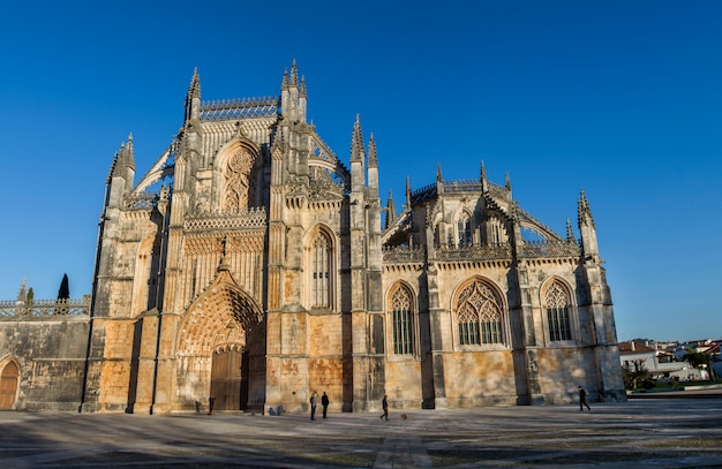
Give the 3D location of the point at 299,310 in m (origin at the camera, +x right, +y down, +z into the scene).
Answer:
(-3.42, 4.22, 28.92)

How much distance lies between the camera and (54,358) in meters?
31.2

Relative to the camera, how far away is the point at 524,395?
31.3m

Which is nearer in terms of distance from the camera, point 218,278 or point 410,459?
point 410,459

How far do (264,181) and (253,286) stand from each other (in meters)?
7.56

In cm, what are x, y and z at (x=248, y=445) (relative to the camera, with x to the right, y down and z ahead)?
(-306, 574, 1420)

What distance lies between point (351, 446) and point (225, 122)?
27.4 m

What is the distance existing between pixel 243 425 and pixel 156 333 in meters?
11.3

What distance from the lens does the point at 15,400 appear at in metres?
30.8

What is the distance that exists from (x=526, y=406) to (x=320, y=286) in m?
13.9

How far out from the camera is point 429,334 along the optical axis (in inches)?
1273

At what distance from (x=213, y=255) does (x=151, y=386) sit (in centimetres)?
806

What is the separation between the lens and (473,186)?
137ft

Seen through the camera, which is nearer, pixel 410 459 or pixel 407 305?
pixel 410 459

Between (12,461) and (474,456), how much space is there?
388 inches

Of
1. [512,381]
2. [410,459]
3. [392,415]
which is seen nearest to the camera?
[410,459]

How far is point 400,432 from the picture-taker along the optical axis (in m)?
17.3

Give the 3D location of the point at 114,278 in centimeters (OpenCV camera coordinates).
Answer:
(-1510, 269, 3200)

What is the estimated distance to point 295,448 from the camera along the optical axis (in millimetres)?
13266

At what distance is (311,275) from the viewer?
3130 cm

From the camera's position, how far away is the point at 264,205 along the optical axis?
32688 millimetres

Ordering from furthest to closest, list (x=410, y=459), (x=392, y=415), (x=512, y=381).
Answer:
(x=512, y=381) → (x=392, y=415) → (x=410, y=459)

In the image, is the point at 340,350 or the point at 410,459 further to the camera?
the point at 340,350
